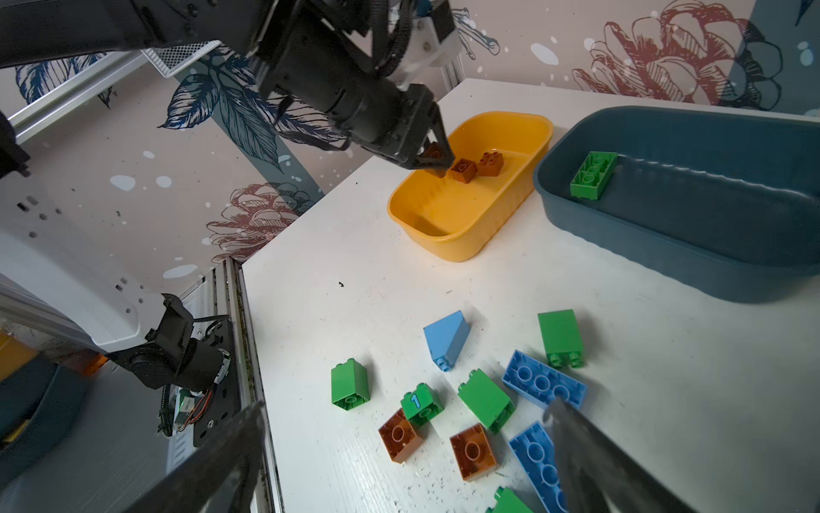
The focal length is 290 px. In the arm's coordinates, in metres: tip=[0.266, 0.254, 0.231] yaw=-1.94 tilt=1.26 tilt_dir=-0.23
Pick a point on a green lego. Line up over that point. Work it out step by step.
Green lego: pixel (482, 396)
Spot straight below the gripper: (502, 488)
Error right in the image: about -0.003 m
Error up in the image: about 0.063 m
Image right, in the arm's axes = (cos(yaw), sin(yaw)) = (cos(-1.94), sin(-1.94)) = (-0.361, -0.933)
Image up, in the arm's axes = (-sin(yaw), cos(yaw)) = (0.933, -0.361)
Move = error right * image right + error up * image up = -0.003 * (-0.361, -0.933) + 0.063 * (0.933, -0.361) = (0.060, -0.020) m
New position = tip + move = (0.266, 0.254) + (0.060, -0.020) = (0.326, 0.234) m
Length of the move = sqrt(0.060^2 + (-0.020)^2) = 0.063 m
Lined up to begin with (within 0.02 m)? 0.063 >= 0.02, so no
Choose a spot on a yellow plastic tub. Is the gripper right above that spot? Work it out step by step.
Yellow plastic tub: pixel (451, 214)
Spot straight below the gripper: (502, 488)
Error right in the image: about -0.007 m
Error up in the image: about 0.330 m
Image right, in the arm's axes = (cos(yaw), sin(yaw)) = (cos(-1.94), sin(-1.94)) = (-0.361, -0.933)
Image up, in the arm's axes = (-sin(yaw), cos(yaw)) = (0.933, -0.361)
Move = error right * image right + error up * image up = -0.007 * (-0.361, -0.933) + 0.330 * (0.933, -0.361) = (0.310, -0.113) m
New position = tip + move = (0.266, 0.254) + (0.310, -0.113) = (0.576, 0.141) m
Length of the move = sqrt(0.310^2 + (-0.113)^2) = 0.330 m
Lined up (within 0.02 m)? 0.330 >= 0.02, so no
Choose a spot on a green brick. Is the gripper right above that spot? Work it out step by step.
Green brick: pixel (348, 375)
Spot straight below the gripper: (502, 488)
Error right in the image: about -0.153 m
Error up in the image: about 0.107 m
Image right, in the arm's axes = (cos(yaw), sin(yaw)) = (cos(-1.94), sin(-1.94)) = (-0.361, -0.933)
Image up, in the arm's axes = (-sin(yaw), cos(yaw)) = (0.933, -0.361)
Move = error right * image right + error up * image up = -0.153 * (-0.361, -0.933) + 0.107 * (0.933, -0.361) = (0.155, 0.104) m
New position = tip + move = (0.266, 0.254) + (0.155, 0.104) = (0.421, 0.358) m
Length of the move = sqrt(0.155^2 + 0.104^2) = 0.187 m
Lined up (within 0.02 m)? 0.187 >= 0.02, so no
